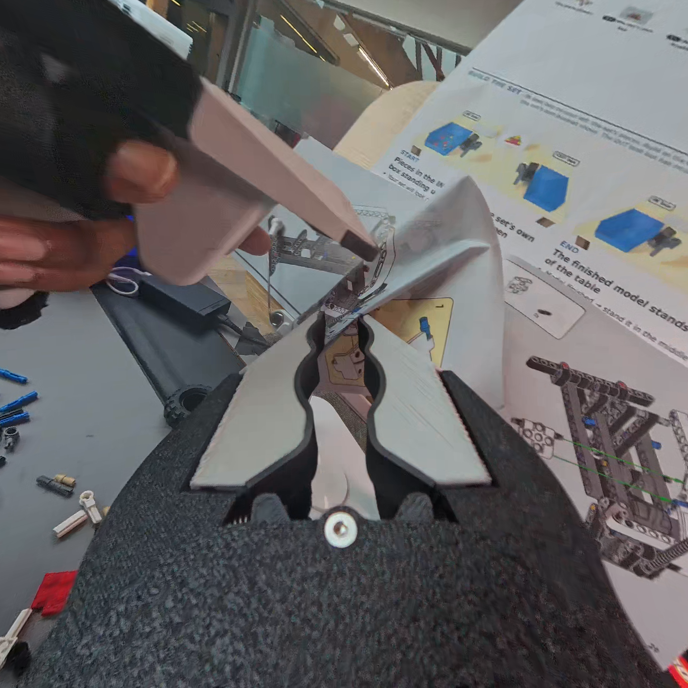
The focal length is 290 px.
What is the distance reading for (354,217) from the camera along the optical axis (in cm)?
10.2

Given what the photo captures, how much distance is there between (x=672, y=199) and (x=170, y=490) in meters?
0.280

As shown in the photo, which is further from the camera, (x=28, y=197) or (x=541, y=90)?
(x=541, y=90)

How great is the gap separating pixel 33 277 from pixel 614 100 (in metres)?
0.338

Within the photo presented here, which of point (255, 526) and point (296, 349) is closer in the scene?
point (255, 526)

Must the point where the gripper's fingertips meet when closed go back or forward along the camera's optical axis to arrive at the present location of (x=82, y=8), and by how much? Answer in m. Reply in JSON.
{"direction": "back", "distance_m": 0.093}

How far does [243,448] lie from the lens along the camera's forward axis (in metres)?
0.070

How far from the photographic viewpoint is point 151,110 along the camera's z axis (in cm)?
7.1

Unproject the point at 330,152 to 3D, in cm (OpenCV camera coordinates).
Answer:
(-1.1, -16.3, 24.5)

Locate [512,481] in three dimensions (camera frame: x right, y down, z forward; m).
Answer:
(0.037, 0.030, 0.064)

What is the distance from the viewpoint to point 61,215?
3.93 inches

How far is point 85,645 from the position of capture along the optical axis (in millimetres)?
41

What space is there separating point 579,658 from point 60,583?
26.6 centimetres

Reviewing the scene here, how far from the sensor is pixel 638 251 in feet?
0.559

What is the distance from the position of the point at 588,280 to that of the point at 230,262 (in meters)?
0.647

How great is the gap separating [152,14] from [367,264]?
4351mm

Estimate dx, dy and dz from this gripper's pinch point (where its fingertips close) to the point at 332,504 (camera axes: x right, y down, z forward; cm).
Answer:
(-1.1, 17.7, 14.0)

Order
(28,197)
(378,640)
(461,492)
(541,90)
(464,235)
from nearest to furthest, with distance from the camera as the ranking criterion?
(378,640)
(461,492)
(28,197)
(464,235)
(541,90)

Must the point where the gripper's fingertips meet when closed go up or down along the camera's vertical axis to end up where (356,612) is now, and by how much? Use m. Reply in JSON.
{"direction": "down", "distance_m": 0.054}

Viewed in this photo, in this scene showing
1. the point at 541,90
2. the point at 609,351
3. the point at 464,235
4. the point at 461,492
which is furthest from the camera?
the point at 541,90

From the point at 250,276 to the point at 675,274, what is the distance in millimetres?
282

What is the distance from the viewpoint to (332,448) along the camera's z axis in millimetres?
353

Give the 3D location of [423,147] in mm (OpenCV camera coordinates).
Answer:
(60, -150, 220)

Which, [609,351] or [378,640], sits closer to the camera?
[378,640]

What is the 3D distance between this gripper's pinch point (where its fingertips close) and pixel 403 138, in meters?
0.171

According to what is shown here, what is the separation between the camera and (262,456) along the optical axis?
0.068m

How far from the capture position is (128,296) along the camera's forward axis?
0.393 m
